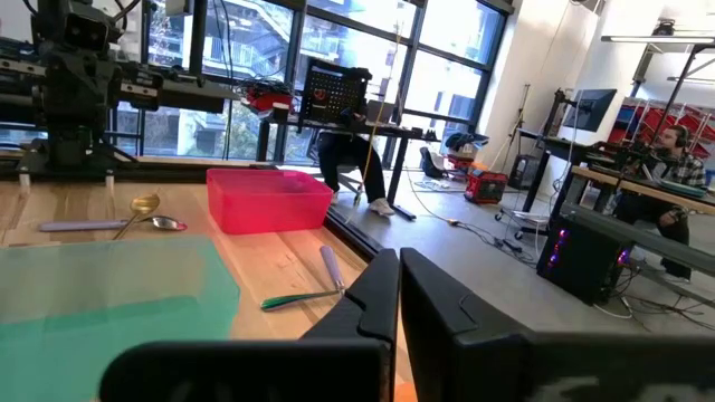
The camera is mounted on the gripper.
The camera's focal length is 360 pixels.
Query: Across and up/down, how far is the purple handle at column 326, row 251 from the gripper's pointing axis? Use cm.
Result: 6.4 left, then 19.2 down
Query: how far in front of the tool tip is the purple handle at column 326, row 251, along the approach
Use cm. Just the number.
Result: 35.9
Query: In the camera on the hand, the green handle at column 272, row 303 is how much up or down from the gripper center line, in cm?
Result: 19.2 down
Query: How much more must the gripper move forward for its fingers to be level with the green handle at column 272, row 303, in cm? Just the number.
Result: 24.0
